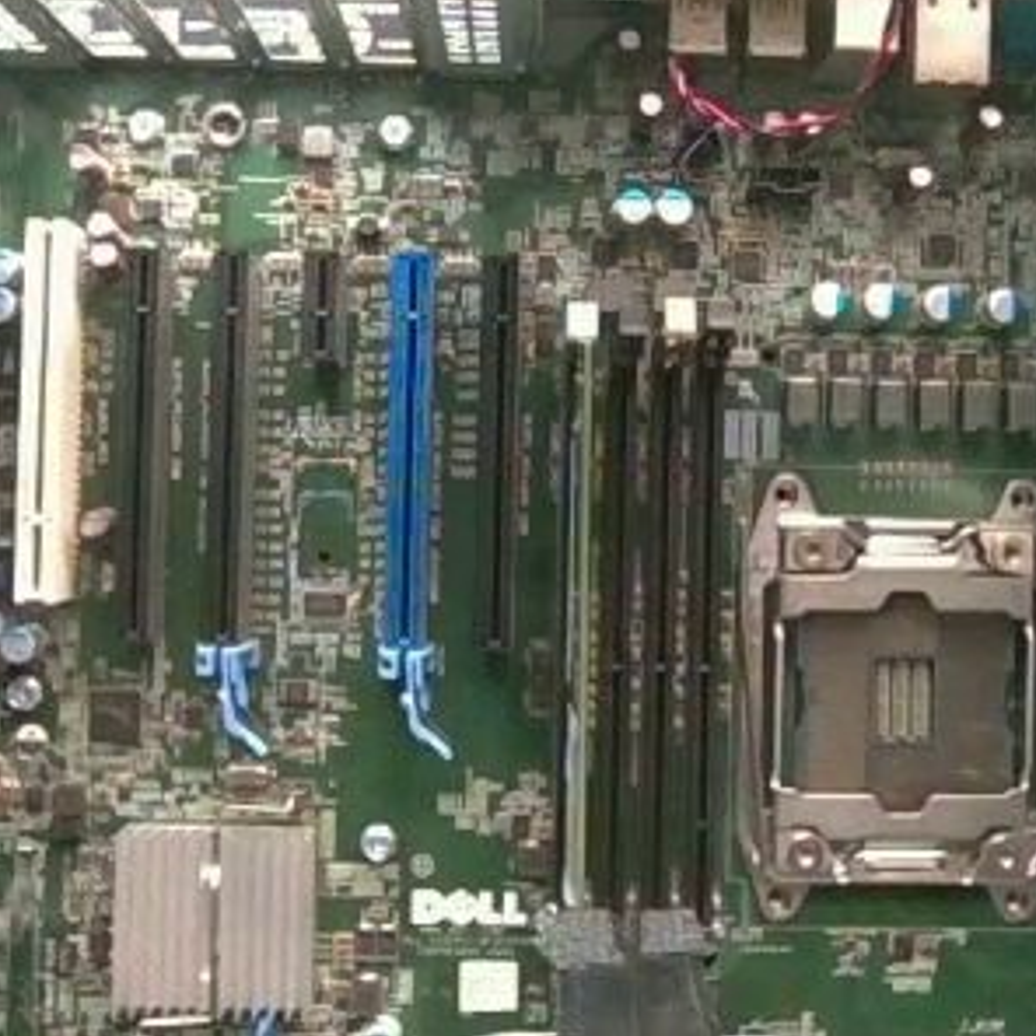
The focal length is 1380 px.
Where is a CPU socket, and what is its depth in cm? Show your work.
Pixel: (901, 736)
Edges: (906, 519), (906, 883)
Apparent size = 883 - 519 = 364 px
Actual size ≈ 8.4 cm
Distance = focal length * actual size / apparent size = 1380 * 8.4 / 364 = 31.8 cm
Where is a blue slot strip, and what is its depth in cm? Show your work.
Pixel: (404, 624)
Edges: (401, 257), (415, 736)
Apparent size = sqrt((415 - 401)^2 + (736 - 257)^2) = 479 px
Actual size ≈ 10.7 cm
Distance = focal length * actual size / apparent size = 1380 * 10.7 / 479 = 30.8 cm
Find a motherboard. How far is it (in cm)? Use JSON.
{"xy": [544, 526], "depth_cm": 32.1}
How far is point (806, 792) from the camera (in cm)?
31.6
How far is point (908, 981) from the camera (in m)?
0.32
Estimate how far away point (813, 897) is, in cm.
32.0
